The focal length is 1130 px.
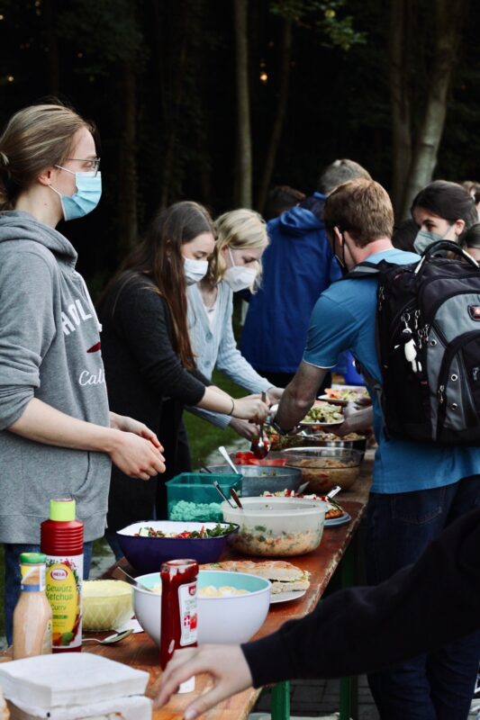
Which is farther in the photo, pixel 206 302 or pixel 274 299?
pixel 274 299

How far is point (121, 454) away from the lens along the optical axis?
2.91m

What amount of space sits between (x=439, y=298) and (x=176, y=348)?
146 cm

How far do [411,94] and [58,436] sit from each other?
57.2 ft

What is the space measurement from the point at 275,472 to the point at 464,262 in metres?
1.06

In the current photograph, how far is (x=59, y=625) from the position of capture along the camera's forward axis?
231 cm

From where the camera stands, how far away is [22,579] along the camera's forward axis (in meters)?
2.18

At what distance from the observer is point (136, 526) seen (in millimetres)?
3113

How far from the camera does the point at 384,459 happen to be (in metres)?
3.73

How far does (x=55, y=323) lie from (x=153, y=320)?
1567mm

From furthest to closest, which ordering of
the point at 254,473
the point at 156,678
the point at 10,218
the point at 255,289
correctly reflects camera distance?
the point at 255,289 > the point at 254,473 > the point at 10,218 > the point at 156,678

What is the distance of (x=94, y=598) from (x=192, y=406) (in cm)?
239

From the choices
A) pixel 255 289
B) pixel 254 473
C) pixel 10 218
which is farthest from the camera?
pixel 255 289

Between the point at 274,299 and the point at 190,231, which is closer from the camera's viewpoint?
the point at 190,231

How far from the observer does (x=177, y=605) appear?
224 centimetres

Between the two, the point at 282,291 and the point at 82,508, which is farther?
the point at 282,291

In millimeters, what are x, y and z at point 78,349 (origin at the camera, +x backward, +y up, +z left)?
(-2986, 27, 427)

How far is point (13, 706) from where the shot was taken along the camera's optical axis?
196 cm

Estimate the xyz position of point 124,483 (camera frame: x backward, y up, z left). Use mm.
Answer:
(-4395, -482, 449)

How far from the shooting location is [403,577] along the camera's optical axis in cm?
180

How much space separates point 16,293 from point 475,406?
148cm

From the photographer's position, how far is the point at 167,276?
462 cm

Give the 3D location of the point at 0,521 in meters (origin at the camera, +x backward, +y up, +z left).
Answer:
(-2.93, -0.42, 0.62)
